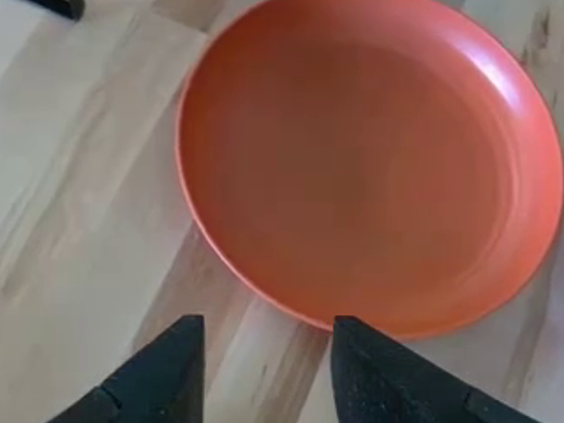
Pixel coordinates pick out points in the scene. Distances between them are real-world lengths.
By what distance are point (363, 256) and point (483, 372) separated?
3.30 inches

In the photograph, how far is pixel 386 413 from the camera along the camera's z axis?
0.080m

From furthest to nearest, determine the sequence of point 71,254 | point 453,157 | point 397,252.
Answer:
point 453,157 > point 397,252 > point 71,254

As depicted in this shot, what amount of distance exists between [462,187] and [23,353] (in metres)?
0.243

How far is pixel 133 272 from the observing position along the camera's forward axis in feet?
0.929

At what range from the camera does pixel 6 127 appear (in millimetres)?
300

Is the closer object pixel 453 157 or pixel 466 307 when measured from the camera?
pixel 466 307

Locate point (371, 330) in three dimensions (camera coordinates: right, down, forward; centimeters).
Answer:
(1.5, 2.1, 9.9)

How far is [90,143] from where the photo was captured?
12.02 inches

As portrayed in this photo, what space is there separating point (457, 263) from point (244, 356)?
0.121 meters

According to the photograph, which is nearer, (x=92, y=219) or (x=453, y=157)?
(x=92, y=219)

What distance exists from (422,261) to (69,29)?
0.784ft

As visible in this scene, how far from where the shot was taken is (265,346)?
281 mm

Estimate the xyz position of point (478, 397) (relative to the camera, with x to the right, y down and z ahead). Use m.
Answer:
(0.025, 0.024, 0.075)

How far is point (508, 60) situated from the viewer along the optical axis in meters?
0.330

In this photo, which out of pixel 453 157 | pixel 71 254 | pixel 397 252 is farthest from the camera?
pixel 453 157

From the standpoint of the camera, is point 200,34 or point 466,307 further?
point 200,34

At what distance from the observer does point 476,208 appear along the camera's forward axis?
12.53 inches

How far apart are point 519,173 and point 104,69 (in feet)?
0.777

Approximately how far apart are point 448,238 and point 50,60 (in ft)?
0.794

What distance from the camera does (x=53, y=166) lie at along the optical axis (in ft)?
0.974

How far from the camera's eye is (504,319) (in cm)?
30.7

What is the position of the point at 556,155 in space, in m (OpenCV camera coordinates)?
(0.140, -0.028, 0.310)
